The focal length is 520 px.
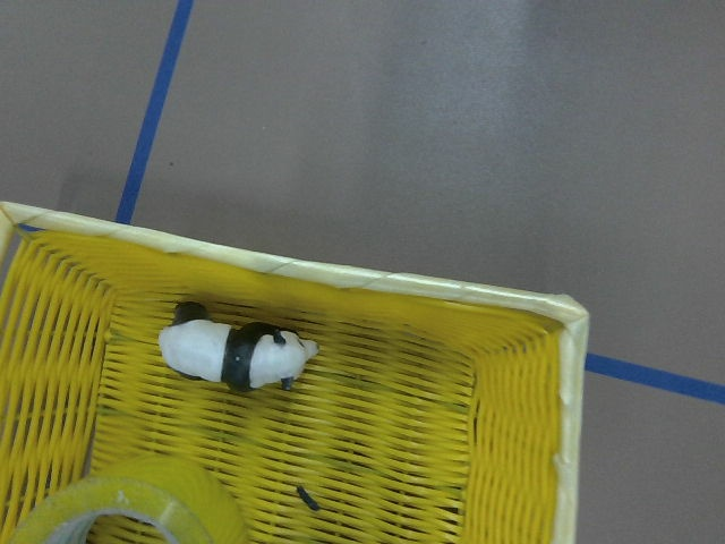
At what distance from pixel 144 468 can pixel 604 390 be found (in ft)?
0.84

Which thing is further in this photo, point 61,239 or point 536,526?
point 61,239

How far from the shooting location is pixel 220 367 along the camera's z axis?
266 mm

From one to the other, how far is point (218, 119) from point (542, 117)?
0.20 m

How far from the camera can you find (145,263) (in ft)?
0.90

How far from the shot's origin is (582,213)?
1.021 feet

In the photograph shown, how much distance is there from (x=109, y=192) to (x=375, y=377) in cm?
20.7

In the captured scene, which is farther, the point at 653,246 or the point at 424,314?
the point at 653,246

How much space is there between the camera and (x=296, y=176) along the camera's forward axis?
0.33 m

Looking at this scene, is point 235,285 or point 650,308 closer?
point 235,285

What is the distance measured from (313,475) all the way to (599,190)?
237mm

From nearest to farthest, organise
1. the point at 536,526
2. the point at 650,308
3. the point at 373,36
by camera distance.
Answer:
the point at 536,526 → the point at 650,308 → the point at 373,36

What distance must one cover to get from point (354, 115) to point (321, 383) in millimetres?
166

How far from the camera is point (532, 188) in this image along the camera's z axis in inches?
12.40

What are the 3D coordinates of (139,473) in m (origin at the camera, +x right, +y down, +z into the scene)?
(-0.113, 0.103, 0.266)

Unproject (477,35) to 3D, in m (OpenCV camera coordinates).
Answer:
(0.072, -0.147, 0.327)

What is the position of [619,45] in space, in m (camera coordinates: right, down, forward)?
(0.157, -0.138, 0.319)

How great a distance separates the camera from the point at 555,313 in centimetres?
22.8

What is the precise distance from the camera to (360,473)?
298 mm

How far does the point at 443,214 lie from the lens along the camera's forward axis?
318 millimetres

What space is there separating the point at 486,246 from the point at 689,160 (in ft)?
0.43

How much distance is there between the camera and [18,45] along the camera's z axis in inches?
13.85

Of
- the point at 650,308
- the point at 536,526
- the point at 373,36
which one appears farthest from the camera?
the point at 373,36
